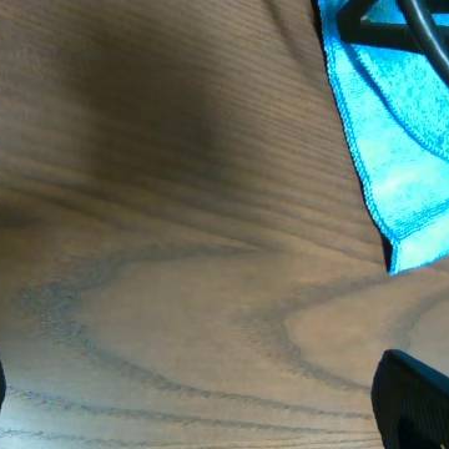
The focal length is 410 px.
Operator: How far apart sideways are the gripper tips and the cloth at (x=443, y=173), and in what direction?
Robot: 16.9 cm to the right
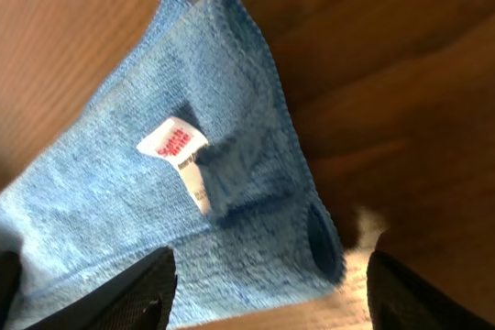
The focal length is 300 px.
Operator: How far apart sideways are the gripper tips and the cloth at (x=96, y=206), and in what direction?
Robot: 8.5 cm to the left
